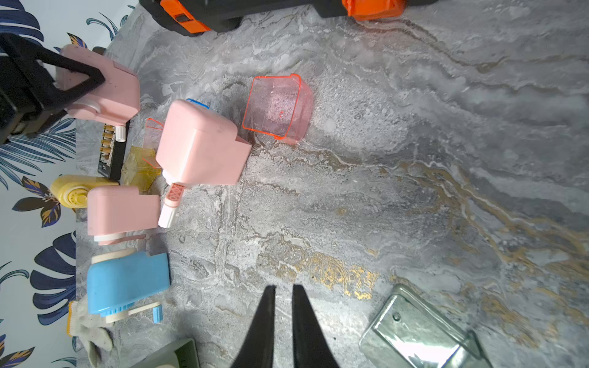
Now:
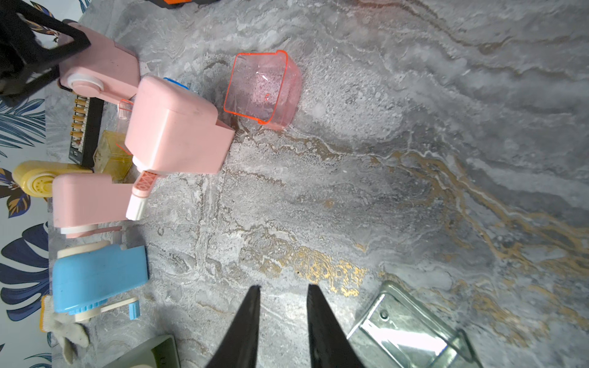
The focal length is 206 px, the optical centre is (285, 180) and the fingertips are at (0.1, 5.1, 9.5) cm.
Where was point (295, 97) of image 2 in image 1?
[307, 114]
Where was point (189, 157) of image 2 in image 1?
[212, 170]
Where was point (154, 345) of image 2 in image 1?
[176, 348]
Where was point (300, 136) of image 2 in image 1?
[313, 149]
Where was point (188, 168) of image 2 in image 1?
[211, 180]
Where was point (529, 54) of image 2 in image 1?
[523, 72]
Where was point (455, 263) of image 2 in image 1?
[463, 266]
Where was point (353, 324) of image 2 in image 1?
[367, 326]
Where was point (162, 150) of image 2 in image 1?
[190, 164]
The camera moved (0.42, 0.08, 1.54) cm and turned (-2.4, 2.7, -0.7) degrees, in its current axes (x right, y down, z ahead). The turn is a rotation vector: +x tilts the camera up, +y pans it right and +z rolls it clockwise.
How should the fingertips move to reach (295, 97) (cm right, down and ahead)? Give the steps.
Same point in image 1: (307, 114)
Lens distortion: small
With the camera's turn undone = (307, 114) rotated by (2.4, -2.7, 0.7) degrees = (298, 105)
Shift in y = 105 - 97 = 8 px, too small to triangulate
Estimated depth ≈ 18.7 cm
Right of the camera ≈ 0.9 cm
Down from the camera ≈ -7.0 cm
From the fingertips = (right, down, depth) - fingertips = (0.9, -7.0, 18.7) - (0.1, 5.1, 9.5) = (0.8, -12.1, 9.2) cm
Would closing now pinch that exact spot? no
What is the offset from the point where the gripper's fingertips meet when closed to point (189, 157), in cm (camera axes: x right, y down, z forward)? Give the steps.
Same point in image 1: (212, 170)
Lens distortion: small
With the camera's turn undone = (212, 170) rotated by (2.4, -2.7, 0.7) degrees = (201, 160)
Shift in x = 201 - 189 = 12 px
Pixels from centre = 201 - 285 = -84 px
Depth = (focal length × move right - pixels from centre × move ahead) / shift = (206 × 0.42 - (-84) × 1.54) / 12 = (86.52 - (-129.36)) / 12 = 215.88 / 12 = 18.0 cm
Right of the camera ≈ -8.4 cm
Down from the camera ≈ -1.8 cm
From the fingertips = (right, down, depth) - fingertips = (-8.4, -1.8, 18.0) - (0.1, 5.1, 9.5) = (-8.5, -6.9, 8.5) cm
Would closing now pinch that exact spot? no
